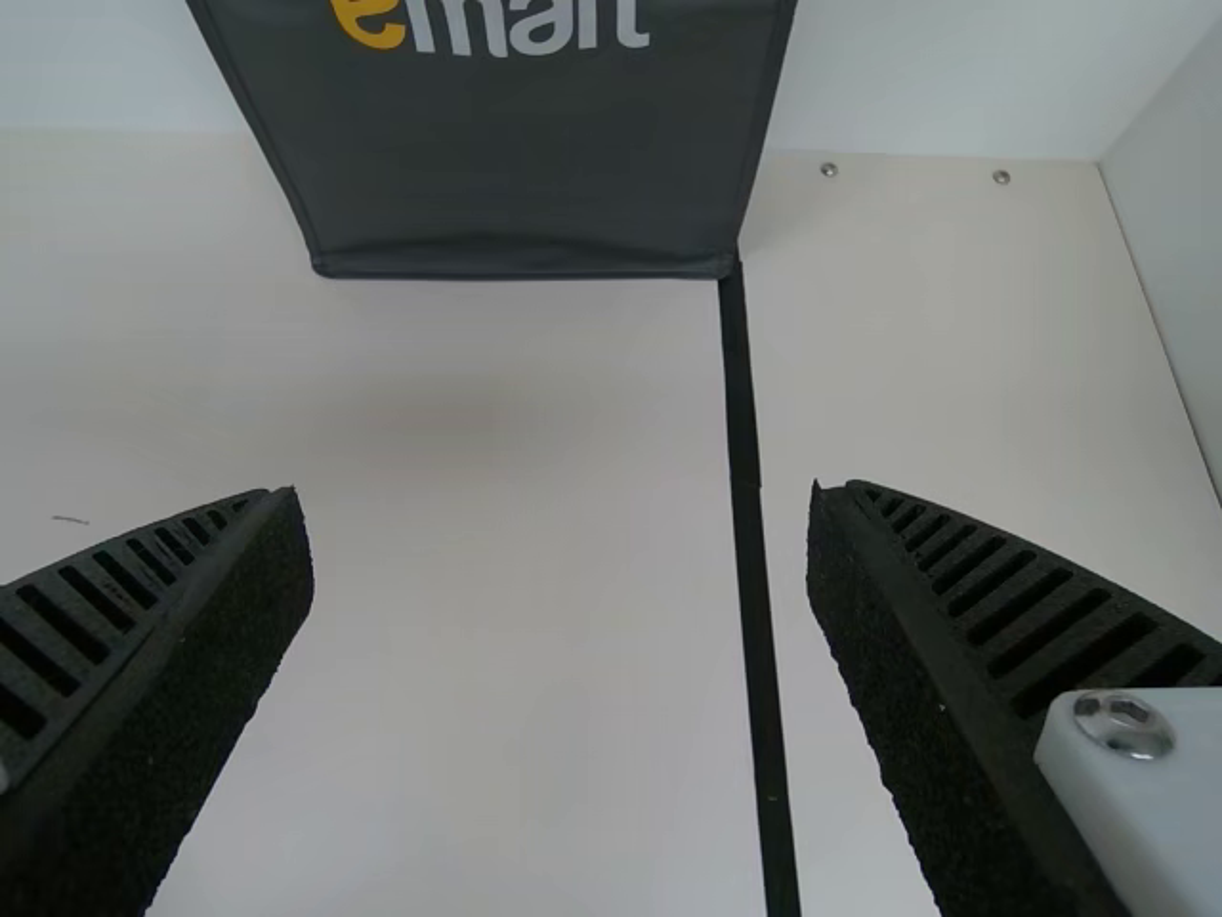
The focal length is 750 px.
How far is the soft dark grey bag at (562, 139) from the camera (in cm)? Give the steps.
Real size ≈ 29.0 cm
Endpoints: (258, 139), (762, 139)
Size in the image = 762 - 258 = 504 px
Distance = focal length × real size / size in the image = 750 × 29.0 / 504 = 43.2 cm
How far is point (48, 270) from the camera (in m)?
0.519
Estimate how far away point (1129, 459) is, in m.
0.495
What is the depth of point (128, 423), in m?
0.472
